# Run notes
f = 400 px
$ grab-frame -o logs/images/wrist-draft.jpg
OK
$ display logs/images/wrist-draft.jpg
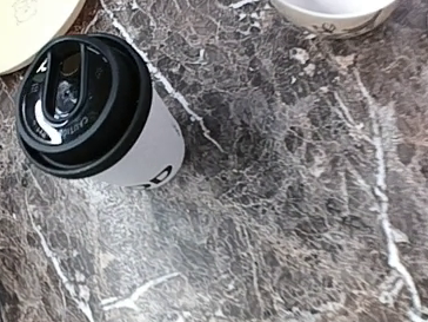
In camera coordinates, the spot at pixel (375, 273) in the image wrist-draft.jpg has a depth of 10.1 in.
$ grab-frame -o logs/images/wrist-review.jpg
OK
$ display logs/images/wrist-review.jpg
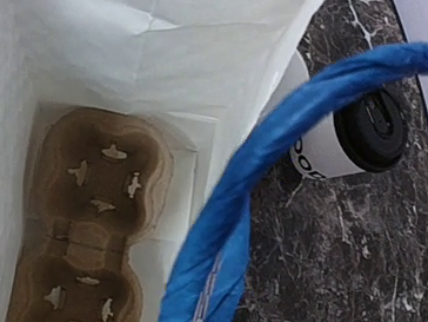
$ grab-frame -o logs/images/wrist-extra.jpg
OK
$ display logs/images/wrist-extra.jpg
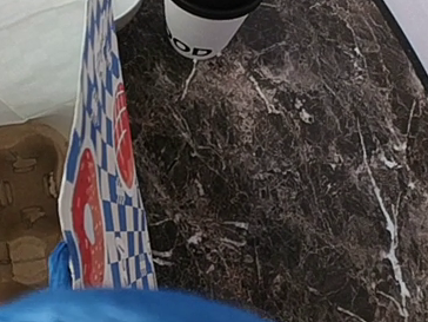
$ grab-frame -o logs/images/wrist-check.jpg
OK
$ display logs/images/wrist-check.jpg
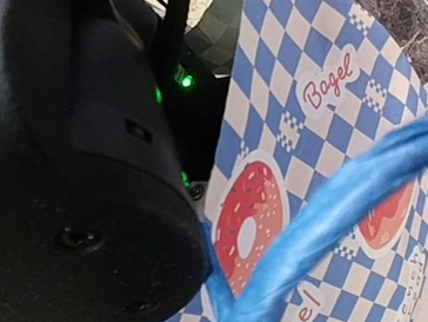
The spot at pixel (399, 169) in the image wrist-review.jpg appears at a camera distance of 20.1 in.
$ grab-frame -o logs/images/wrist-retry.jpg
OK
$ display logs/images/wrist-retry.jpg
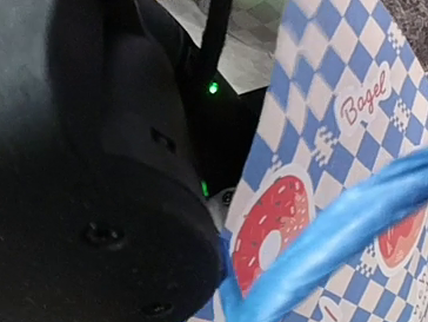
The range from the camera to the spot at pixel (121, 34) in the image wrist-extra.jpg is 15.2 in.
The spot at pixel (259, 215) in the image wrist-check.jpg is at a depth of 5.1 in.
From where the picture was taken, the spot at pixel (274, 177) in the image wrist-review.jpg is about 17.2 in away.
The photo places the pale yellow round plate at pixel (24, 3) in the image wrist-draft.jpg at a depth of 16.0 in.
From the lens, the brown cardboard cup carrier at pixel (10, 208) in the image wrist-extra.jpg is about 12.0 in away.
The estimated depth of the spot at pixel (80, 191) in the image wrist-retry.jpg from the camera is 1.8 in.
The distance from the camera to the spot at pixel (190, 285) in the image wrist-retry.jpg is 2.6 in.
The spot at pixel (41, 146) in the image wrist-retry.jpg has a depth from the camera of 1.6 in.
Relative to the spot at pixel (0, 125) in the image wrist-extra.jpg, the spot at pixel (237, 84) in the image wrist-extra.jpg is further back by 4.3 in.
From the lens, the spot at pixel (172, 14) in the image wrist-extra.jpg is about 12.5 in away.
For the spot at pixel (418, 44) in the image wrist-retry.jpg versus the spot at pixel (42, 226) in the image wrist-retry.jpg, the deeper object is the spot at pixel (418, 44) in the image wrist-retry.jpg.
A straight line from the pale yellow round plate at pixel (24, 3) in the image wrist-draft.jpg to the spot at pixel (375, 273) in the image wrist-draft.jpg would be 17.5 in long.
